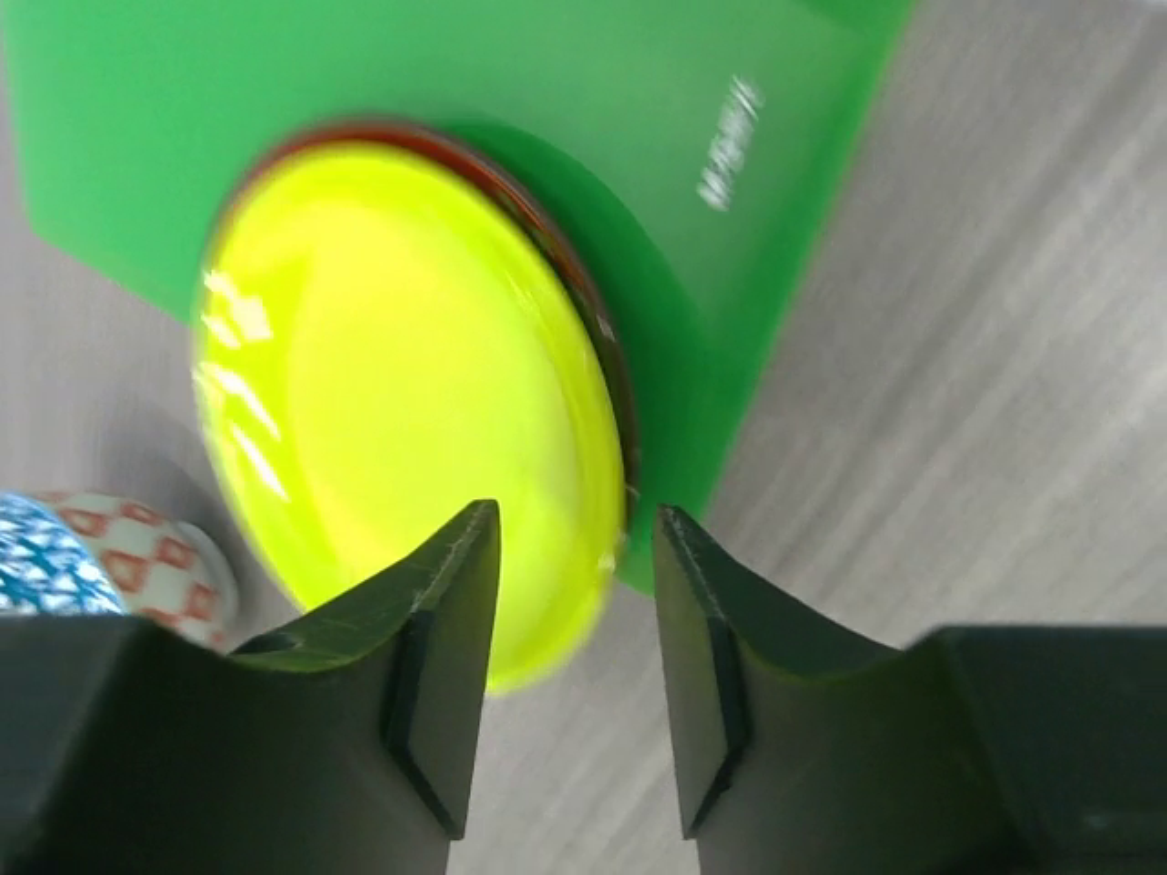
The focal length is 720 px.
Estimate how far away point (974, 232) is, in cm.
13.8
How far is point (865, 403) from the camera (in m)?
0.16
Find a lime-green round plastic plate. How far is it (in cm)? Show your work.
Position in the image: (398, 372)
Edges: (273, 166), (545, 671)
Size in the image = sqrt((545 - 273)^2 + (671 - 166)^2) = 574 px
Actual size ≈ 14.7 cm
Depth = focal length * actual size / size in the image = 720 * 14.7 / 574 = 18.4 cm
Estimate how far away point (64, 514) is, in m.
0.24
